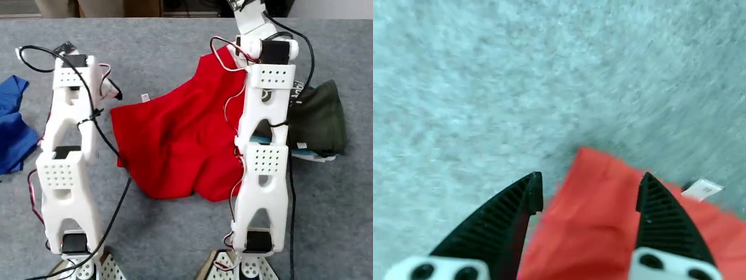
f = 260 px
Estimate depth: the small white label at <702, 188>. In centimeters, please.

about 16.1 centimeters

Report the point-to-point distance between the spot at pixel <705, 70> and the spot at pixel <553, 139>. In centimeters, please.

about 8.4 centimeters

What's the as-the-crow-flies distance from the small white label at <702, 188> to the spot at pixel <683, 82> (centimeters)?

about 6.8 centimeters

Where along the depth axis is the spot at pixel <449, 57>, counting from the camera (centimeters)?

about 12.6 centimeters

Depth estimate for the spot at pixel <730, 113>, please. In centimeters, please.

about 14.3 centimeters

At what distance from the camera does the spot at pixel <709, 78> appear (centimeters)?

about 13.6 centimeters

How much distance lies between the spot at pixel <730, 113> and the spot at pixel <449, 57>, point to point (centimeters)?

about 14.8 centimeters

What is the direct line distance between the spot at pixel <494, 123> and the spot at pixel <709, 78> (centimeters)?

about 11.3 centimeters

